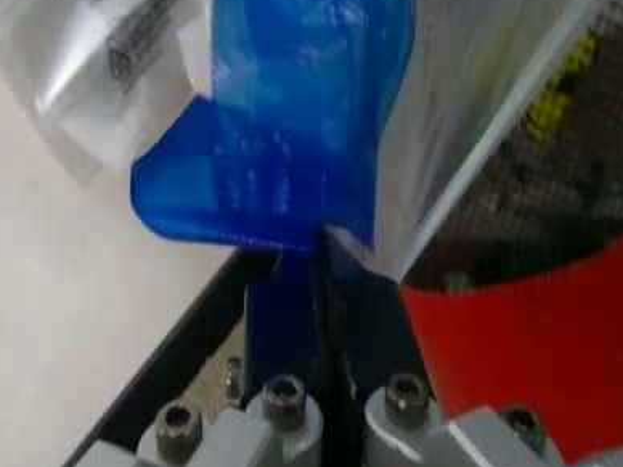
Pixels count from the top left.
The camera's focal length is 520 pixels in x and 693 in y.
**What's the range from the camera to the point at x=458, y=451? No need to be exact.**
7 centimeters

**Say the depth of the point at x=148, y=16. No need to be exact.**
42 centimeters

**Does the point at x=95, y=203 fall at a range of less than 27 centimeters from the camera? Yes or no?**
no

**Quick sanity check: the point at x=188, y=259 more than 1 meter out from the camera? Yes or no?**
no

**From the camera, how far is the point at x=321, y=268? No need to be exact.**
13 centimeters

